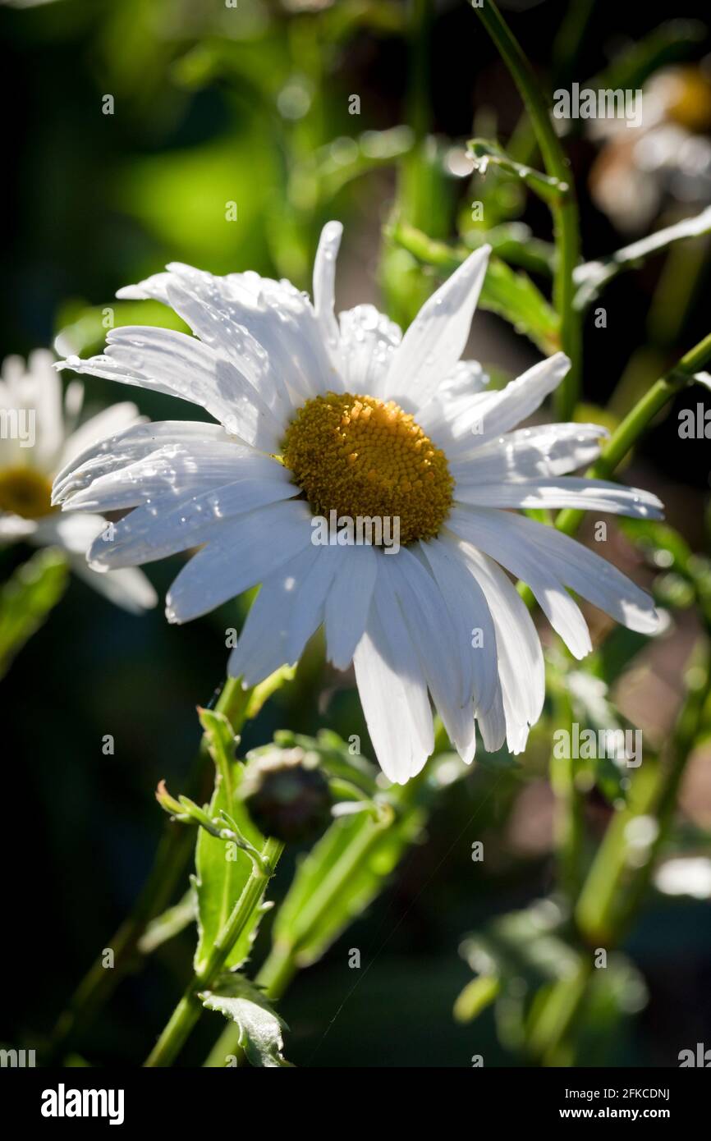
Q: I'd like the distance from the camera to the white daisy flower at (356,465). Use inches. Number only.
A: 8.7
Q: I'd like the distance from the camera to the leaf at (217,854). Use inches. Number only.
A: 9.1
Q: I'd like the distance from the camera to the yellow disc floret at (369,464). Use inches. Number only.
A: 8.7
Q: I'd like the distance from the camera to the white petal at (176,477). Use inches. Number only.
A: 8.1
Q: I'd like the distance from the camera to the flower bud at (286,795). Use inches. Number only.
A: 8.4
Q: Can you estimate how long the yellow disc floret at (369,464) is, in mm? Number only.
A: 25
